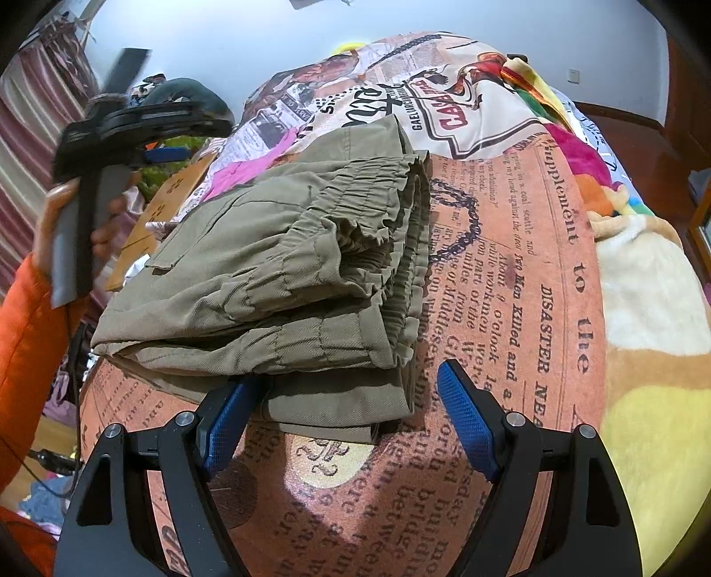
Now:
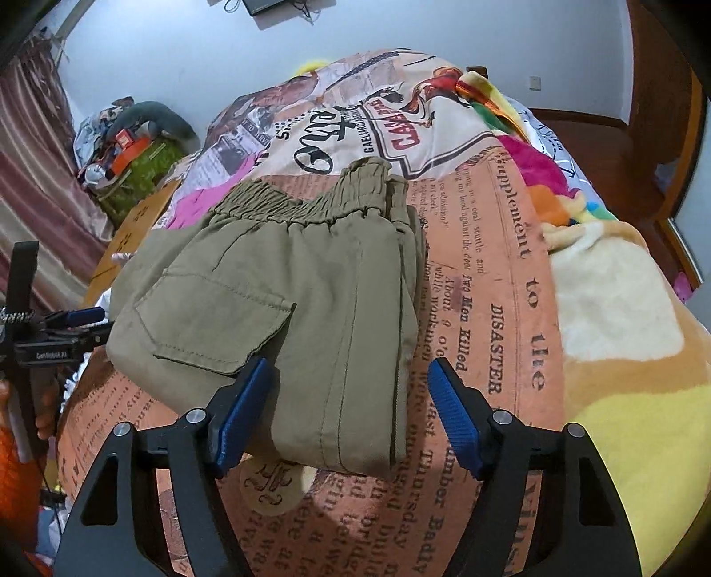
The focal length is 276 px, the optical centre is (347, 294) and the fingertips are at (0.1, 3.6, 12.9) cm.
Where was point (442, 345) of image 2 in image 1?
[497, 319]
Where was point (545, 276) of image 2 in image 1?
[591, 262]
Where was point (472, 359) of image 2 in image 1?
[524, 336]
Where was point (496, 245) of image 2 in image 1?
[545, 228]
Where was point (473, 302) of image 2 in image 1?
[525, 281]
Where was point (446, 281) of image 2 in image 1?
[500, 258]
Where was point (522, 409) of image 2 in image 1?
[567, 390]
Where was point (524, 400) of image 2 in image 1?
[569, 382]
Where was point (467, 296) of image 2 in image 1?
[520, 274]
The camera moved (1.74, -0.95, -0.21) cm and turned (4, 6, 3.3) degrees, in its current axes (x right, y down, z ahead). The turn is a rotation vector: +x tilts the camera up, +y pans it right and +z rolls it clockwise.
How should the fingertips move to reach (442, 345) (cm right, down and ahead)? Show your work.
Match in image 1: (497, 319)
Lens distortion: too large to triangulate
Depth ≈ 15.1 cm
Right of the camera ≈ 5.5 cm
Down from the camera ≈ 3.0 cm
From the fingertips = (right, down, depth) − fingertips = (5.5, 3.0, 15.1) − (0.1, 3.6, 12.9) = (5.4, -0.6, 2.2) cm
Between the fingers? no
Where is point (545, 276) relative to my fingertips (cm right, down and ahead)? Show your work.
Match in image 1: (591, 262)
Lens distortion: too large to triangulate
Depth ≈ 16.1 cm
Right of the camera ≈ 14.3 cm
Down from the camera ≈ -1.3 cm
From the fingertips = (right, down, depth) − fingertips = (14.3, -1.3, 16.1) − (0.1, 3.6, 12.9) = (14.2, -4.9, 3.2) cm
Between the fingers? no
